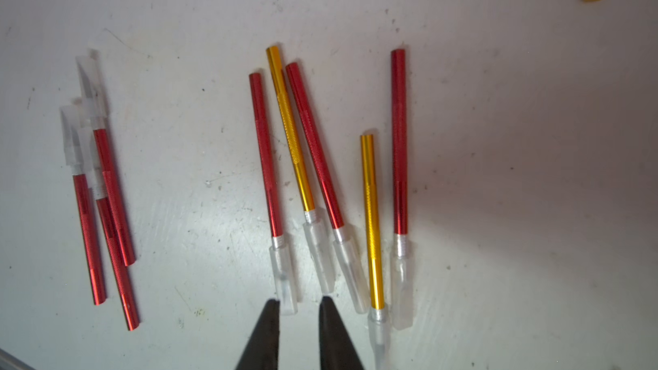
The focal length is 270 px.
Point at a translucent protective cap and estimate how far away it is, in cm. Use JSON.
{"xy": [316, 232], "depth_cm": 16.6}
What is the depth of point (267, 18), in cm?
16.9
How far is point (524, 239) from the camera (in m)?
0.148
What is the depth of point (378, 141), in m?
0.160
